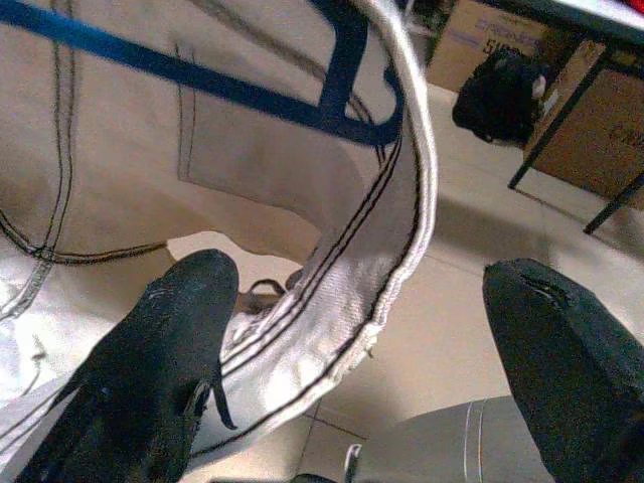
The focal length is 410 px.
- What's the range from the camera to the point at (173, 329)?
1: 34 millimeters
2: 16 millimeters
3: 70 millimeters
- 3: 70 millimeters
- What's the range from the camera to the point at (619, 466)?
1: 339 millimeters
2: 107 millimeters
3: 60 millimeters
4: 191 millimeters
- 3: 60 millimeters
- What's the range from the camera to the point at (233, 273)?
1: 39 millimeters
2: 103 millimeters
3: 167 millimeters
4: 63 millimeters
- 2: 103 millimeters
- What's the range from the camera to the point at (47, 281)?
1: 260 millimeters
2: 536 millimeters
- 1: 260 millimeters
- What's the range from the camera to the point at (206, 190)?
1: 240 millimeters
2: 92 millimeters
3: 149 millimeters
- 1: 240 millimeters
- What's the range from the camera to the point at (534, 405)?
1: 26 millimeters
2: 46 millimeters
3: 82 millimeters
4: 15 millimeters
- 3: 82 millimeters
